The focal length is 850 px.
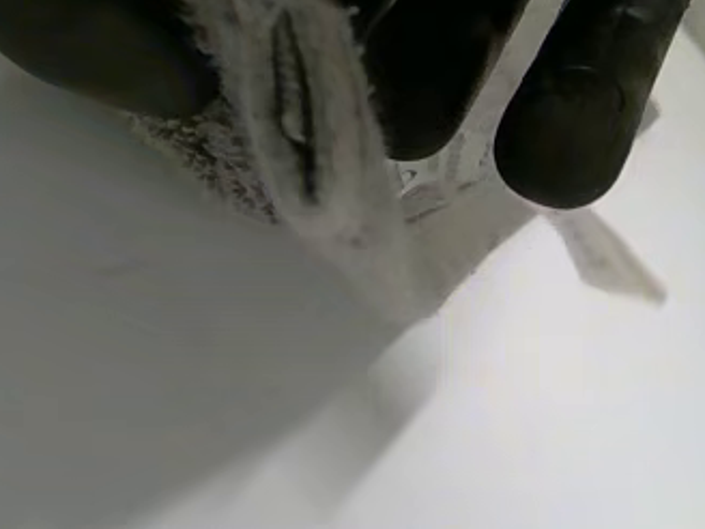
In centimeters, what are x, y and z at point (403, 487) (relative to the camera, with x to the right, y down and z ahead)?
(1.1, 4.8, 18.7)

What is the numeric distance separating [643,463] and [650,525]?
2.1 centimetres

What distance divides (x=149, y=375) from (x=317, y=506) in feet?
0.138

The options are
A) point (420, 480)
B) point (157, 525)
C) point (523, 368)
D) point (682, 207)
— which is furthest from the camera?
point (682, 207)

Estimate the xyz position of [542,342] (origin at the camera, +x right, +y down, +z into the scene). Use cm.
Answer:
(5.6, 2.3, 25.7)

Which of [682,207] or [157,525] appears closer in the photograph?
[157,525]

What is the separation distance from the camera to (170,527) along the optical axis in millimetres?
144

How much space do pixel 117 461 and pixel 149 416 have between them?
0.45 inches

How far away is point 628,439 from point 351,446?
4.51 inches

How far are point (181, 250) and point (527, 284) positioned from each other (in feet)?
0.420

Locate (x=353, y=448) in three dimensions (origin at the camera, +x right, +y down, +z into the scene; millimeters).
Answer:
(0, 39, 183)

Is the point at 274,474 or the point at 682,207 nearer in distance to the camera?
the point at 274,474

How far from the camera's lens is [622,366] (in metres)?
0.282

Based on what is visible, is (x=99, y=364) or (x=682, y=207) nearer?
(x=99, y=364)

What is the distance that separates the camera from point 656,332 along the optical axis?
31.1 cm

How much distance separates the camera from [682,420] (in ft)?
0.950

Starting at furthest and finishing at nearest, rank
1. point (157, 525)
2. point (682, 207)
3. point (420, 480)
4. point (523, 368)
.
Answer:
point (682, 207) > point (523, 368) > point (420, 480) > point (157, 525)

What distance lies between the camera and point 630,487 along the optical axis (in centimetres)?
25.0

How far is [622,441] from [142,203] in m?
0.161

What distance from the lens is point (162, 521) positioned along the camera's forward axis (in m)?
0.144

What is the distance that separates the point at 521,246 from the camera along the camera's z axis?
27.7cm

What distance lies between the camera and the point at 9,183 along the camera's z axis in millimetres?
156

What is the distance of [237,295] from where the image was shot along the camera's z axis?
18.2 centimetres
